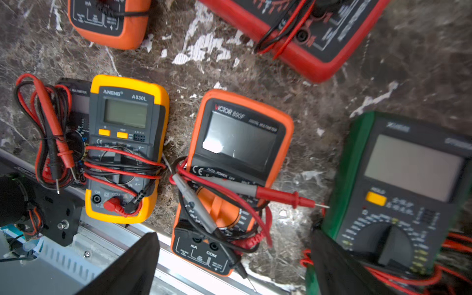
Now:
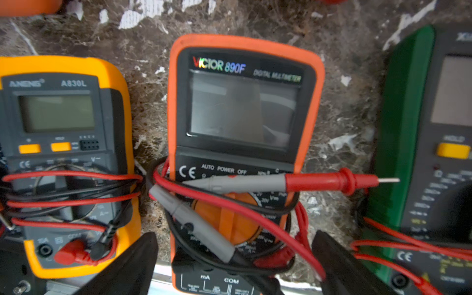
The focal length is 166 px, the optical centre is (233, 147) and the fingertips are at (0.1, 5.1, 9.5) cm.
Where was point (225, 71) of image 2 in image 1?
[232, 116]
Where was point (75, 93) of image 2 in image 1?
[138, 103]
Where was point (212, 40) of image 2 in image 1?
[228, 97]
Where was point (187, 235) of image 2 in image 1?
[188, 211]
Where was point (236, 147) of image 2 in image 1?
[231, 161]
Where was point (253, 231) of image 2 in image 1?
[232, 221]
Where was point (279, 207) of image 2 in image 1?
[252, 206]
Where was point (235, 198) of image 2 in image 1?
[225, 192]
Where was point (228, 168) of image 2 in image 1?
[223, 174]
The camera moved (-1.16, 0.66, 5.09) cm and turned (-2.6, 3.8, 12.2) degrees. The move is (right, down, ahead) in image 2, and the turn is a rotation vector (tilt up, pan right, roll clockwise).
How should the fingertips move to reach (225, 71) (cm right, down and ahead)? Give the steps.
In image 1: (232, 116)
Lens distortion: small
Without the rotation = (232, 116) rotated by (2.6, -3.8, -12.2) degrees = (214, 110)
Shift in y = 110 − 71 = 39 px
Pixels from centre = 110 − 147 = -37 px
Depth = (focal length × move down − pixels from centre × move ahead) / shift = (166 × 0.66 − (-37) × 5.09) / 39 = (109.56 − (-188.33)) / 39 = 297.89 / 39 = 7.6 cm
Right of the camera ≈ -0.4 cm
Down from the camera ≈ -3.3 cm
Offset = (right, down, depth) − fingertips = (-0.4, -3.3, 7.6) − (0.1, 5.1, 9.5) = (-0.5, -8.4, -1.9) cm
Between the fingers? no
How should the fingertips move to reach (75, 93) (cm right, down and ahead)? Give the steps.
In image 1: (138, 103)
Lens distortion: small
Without the rotation = (138, 103) rotated by (2.6, -3.8, -12.2) degrees = (113, 116)
Shift in x = 113 − 75 = 38 px
Pixels from centre = 113 − 233 = -120 px
Depth = (focal length × move right − pixels from centre × move ahead) / shift = (166 × (-1.16) − (-120) × 5.09) / 38 = (-192.56 − (-610.8)) / 38 = 418.24 / 38 = 11.0 cm
Right of the camera ≈ -10.6 cm
Down from the camera ≈ -3.4 cm
Offset = (right, down, depth) − fingertips = (-10.6, -3.4, 11.0) − (0.1, 5.1, 9.5) = (-10.7, -8.5, 1.5) cm
Between the fingers? no
